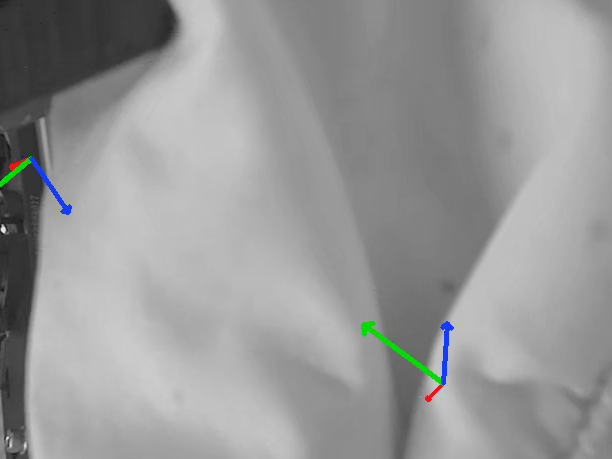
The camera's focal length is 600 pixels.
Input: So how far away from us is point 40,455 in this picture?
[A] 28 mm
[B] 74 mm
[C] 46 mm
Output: B
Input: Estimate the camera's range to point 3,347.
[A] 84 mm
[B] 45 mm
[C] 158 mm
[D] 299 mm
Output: D
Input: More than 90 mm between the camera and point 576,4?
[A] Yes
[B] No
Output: B
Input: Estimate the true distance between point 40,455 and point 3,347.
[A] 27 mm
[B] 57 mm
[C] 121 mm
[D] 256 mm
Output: D
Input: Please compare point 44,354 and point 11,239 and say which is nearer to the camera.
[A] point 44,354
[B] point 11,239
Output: A
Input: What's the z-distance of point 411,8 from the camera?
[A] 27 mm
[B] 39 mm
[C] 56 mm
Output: C
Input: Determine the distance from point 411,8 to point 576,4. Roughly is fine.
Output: 14 mm
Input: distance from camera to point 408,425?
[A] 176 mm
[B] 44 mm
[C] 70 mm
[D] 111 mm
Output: C
